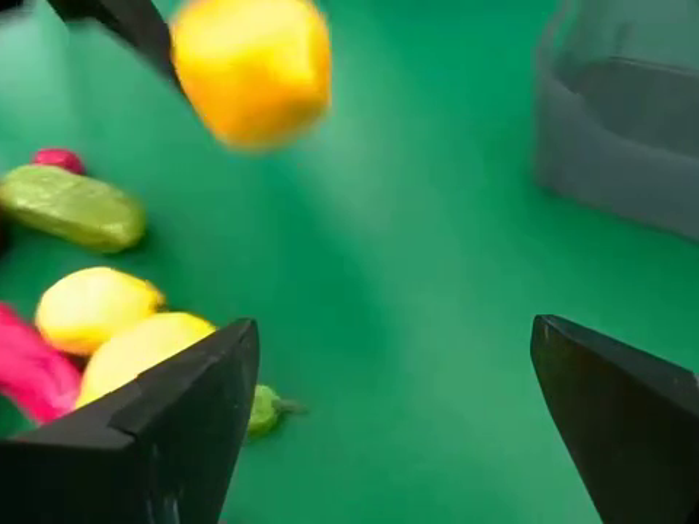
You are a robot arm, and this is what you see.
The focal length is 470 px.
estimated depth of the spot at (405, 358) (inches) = 9.7
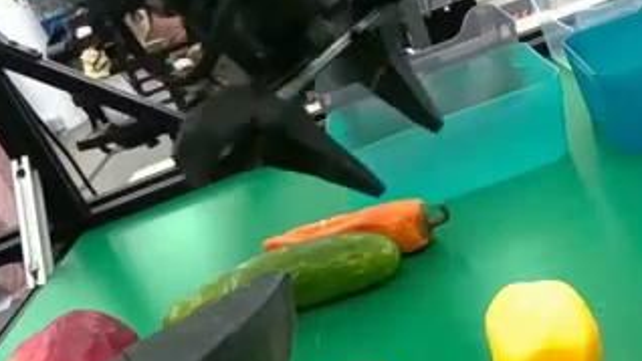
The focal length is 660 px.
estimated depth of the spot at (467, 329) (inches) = 15.6
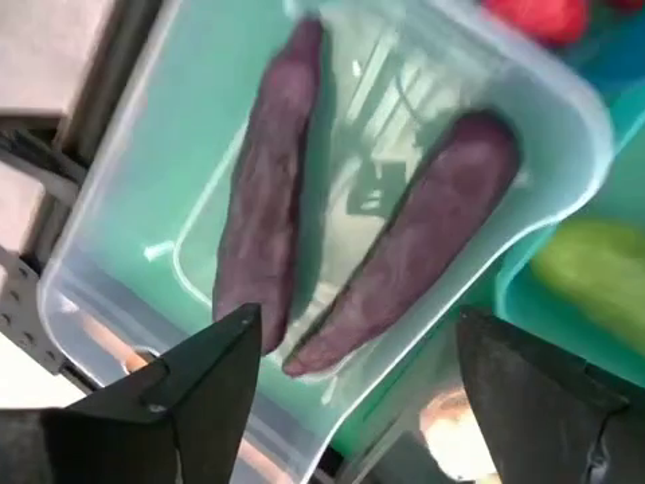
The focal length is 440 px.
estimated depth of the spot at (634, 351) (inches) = 7.2
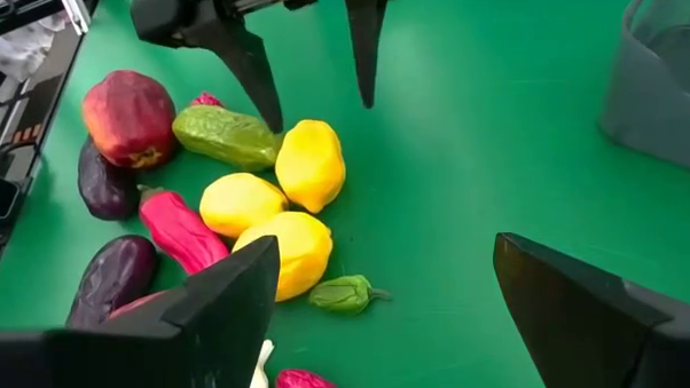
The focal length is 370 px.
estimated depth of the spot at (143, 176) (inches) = 13.8
